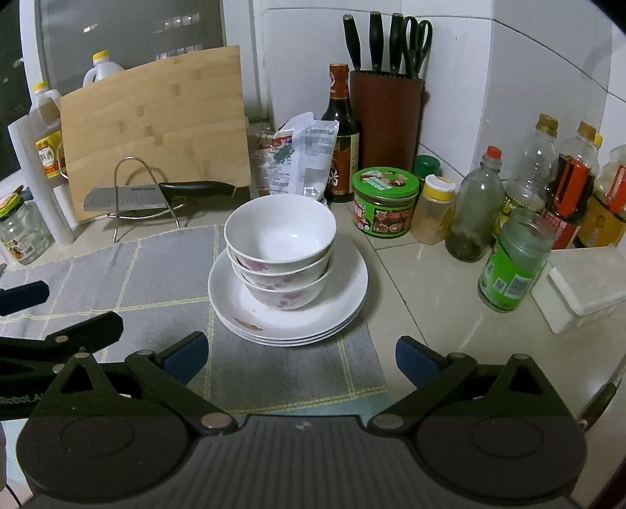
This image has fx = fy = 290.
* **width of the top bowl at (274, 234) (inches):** 4.3
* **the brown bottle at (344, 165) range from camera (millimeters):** 459
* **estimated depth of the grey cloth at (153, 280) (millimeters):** 387
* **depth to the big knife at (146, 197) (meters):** 0.435
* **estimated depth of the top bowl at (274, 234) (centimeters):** 32.6
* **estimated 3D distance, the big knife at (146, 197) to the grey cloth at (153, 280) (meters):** 0.153
